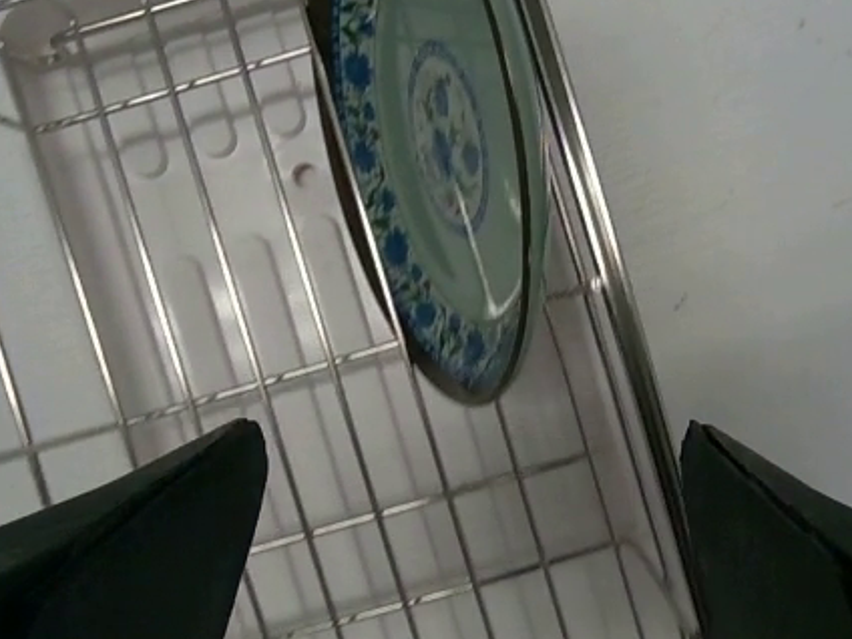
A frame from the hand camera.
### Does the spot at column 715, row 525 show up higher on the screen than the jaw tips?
no

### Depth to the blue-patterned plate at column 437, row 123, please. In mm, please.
224 millimeters

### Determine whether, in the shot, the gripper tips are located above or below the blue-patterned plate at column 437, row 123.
below

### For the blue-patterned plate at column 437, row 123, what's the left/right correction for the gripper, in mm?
left: 14 millimeters

